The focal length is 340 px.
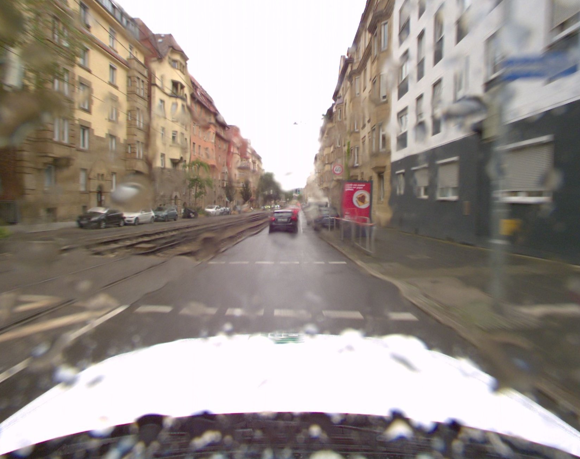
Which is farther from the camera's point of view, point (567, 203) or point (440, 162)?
point (440, 162)

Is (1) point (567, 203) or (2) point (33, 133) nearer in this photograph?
(1) point (567, 203)

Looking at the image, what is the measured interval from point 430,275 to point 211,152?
198 ft

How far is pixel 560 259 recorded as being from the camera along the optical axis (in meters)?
7.76

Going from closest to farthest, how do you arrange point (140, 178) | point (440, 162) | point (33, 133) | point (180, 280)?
point (180, 280) → point (440, 162) → point (33, 133) → point (140, 178)

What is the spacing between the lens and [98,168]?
2809cm

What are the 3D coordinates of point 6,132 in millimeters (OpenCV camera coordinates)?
(-17875, -5994, 20055)

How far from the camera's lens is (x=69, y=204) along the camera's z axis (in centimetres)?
2471

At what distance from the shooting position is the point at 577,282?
229 inches

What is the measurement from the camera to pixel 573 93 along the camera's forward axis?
7209 mm

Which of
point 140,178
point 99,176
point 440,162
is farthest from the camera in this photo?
point 140,178

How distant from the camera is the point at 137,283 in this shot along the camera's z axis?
6.62 m

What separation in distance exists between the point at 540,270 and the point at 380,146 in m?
17.3

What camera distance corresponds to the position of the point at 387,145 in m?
22.2

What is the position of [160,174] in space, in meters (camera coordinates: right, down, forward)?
(-16.27, -6.80, 41.23)

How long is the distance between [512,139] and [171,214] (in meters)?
30.3

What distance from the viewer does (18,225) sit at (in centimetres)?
1939

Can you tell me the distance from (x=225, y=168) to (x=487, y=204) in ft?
227

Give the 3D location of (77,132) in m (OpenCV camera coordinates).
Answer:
(-16.64, -7.48, 25.22)

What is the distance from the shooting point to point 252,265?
872cm

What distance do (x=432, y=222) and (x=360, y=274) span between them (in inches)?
341

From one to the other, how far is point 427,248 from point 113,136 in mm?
30315

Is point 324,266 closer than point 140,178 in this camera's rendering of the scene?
Yes
